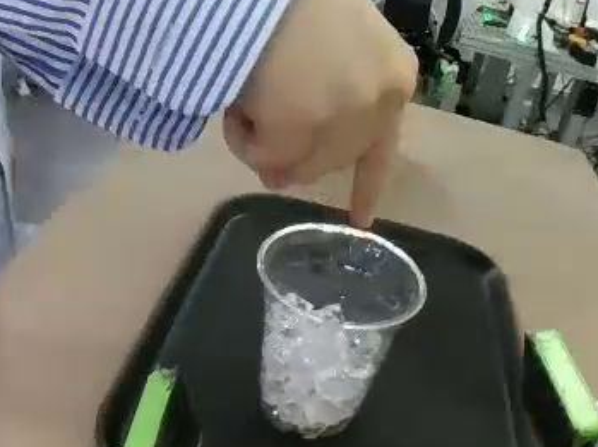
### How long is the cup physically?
12.4 cm

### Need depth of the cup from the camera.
30.8 cm

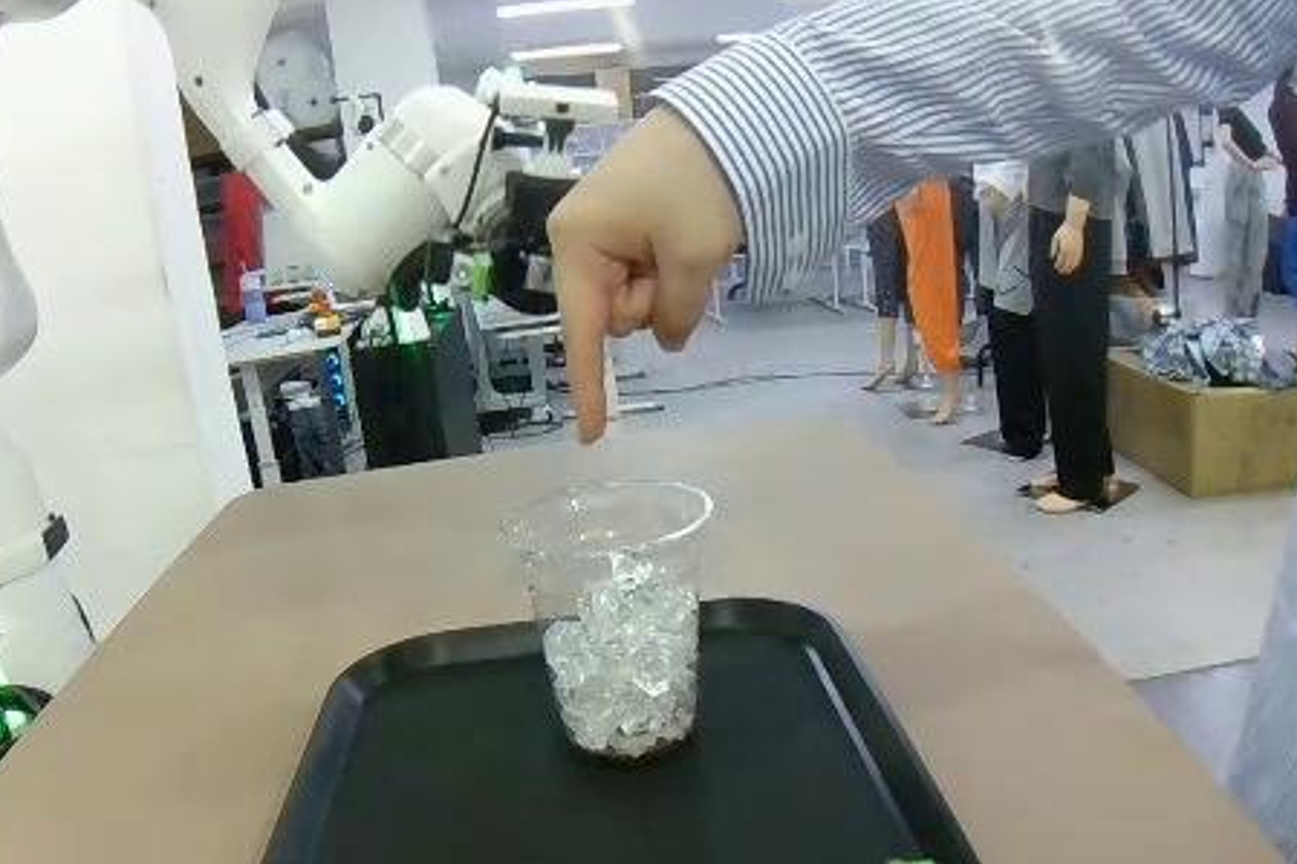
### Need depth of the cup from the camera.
40.9 cm

